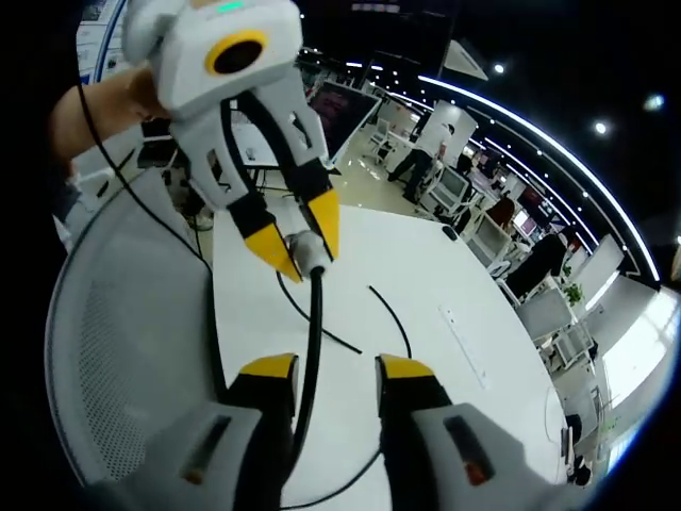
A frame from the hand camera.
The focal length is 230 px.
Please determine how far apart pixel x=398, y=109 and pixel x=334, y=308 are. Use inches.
Around 223.5 inches
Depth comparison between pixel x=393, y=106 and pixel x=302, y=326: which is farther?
Pixel x=393, y=106
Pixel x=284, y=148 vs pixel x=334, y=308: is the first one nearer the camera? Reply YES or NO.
YES
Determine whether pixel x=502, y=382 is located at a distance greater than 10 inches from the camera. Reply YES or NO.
YES
